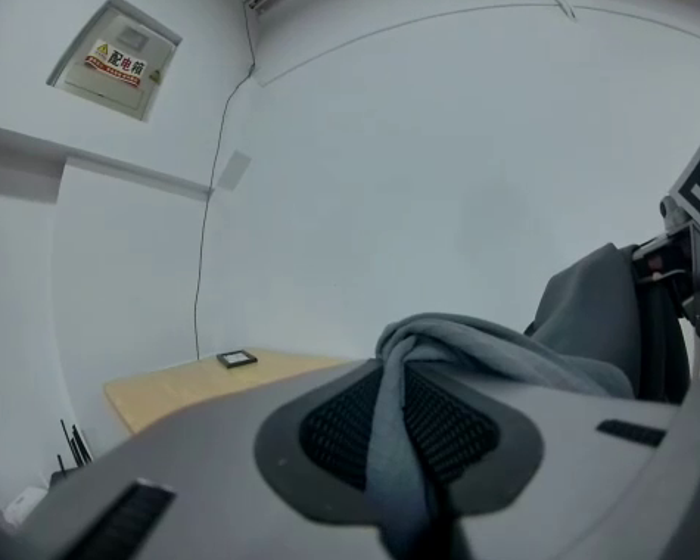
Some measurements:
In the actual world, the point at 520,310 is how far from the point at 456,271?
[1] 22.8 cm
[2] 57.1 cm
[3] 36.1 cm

1

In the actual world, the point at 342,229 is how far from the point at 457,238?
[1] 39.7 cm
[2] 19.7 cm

1

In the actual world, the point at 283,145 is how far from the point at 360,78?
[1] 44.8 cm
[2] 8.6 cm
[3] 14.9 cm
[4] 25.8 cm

1

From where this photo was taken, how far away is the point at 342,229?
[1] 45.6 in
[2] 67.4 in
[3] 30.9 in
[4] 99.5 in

3

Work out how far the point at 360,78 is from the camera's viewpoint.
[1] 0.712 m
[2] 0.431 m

1

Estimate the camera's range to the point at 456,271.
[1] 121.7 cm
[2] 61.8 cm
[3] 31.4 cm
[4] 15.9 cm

2

